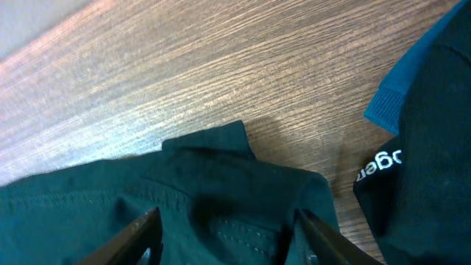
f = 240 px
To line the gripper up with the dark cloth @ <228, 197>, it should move 0.1 inches left and 0.1 inches up.
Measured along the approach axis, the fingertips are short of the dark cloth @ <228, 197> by 0.4 inches.
